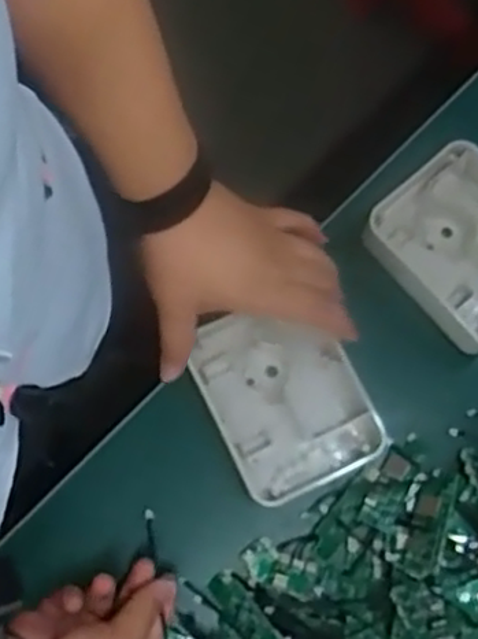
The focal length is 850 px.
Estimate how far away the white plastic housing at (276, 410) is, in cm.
57.8
